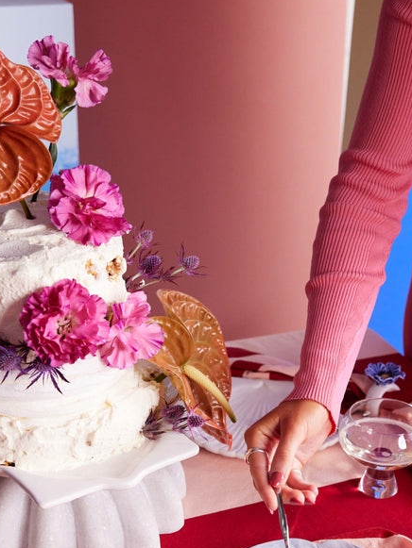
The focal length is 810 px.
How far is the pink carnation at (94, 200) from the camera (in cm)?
88.8
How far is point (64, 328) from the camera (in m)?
0.84
